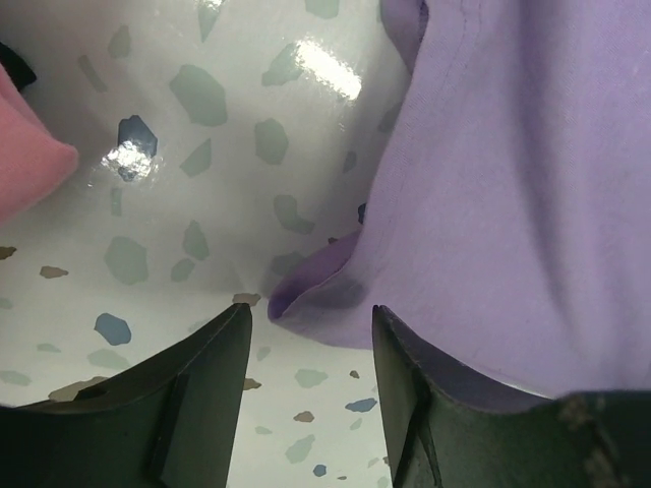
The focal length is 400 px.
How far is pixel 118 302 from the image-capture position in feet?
0.498

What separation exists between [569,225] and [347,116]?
0.379ft

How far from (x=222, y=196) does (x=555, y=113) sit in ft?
0.436

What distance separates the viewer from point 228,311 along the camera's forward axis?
0.431ft

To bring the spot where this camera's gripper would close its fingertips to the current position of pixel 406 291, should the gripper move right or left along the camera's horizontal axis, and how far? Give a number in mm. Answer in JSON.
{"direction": "right", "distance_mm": 41}

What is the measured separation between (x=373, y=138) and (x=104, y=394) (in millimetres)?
115

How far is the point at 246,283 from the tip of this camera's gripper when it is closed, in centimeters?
3.0

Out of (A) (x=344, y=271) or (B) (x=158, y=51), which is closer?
(B) (x=158, y=51)

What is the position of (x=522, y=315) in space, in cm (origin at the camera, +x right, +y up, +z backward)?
(9.5, -3.4, -19.6)

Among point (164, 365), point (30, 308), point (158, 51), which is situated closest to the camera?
point (164, 365)

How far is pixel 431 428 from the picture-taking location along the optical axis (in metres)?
0.065

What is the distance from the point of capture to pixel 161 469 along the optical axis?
0.219ft

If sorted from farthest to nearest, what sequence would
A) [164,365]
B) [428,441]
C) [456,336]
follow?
[456,336]
[164,365]
[428,441]

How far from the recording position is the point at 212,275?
15.5cm

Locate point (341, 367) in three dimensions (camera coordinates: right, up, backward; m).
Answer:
(0.004, -0.057, -0.187)

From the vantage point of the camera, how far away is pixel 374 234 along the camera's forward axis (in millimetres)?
160

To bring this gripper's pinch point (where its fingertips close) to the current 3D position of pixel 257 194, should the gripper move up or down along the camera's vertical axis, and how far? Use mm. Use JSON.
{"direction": "up", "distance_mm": 44}

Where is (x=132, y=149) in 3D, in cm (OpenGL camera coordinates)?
(-6.6, 3.2, -13.1)

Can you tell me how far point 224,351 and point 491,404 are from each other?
70mm

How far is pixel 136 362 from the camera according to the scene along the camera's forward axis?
0.164m

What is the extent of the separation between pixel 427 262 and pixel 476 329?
5.0cm

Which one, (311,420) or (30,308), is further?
(311,420)

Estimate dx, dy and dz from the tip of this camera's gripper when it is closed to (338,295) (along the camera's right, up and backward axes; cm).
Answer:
(1.1, 0.4, -1.9)

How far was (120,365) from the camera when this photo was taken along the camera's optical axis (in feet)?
0.535

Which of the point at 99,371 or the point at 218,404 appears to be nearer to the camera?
the point at 218,404

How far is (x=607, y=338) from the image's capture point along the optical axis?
216 millimetres

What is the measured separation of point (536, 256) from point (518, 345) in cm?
5.2
